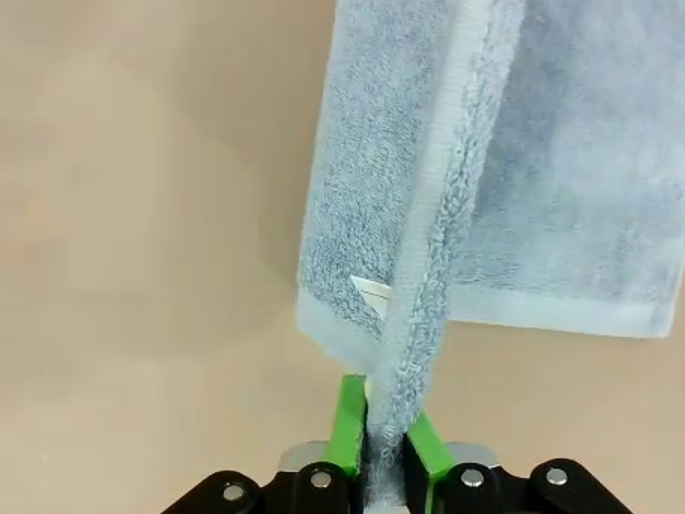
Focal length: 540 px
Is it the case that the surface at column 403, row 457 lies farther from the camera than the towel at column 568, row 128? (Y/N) N
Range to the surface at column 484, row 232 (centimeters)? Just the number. 24.1
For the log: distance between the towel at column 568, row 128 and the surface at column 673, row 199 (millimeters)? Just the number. 68
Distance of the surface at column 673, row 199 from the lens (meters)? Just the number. 0.233
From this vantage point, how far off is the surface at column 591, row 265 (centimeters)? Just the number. 24.5
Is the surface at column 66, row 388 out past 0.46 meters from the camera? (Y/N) N
